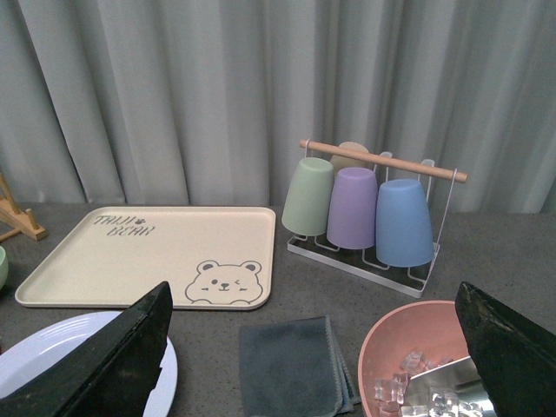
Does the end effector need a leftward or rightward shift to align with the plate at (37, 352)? left
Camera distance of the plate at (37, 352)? 406 mm
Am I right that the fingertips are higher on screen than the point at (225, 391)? yes
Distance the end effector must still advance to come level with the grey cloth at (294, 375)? 171 mm
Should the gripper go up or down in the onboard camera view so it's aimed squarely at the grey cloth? down
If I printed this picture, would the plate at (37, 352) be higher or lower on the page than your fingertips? lower
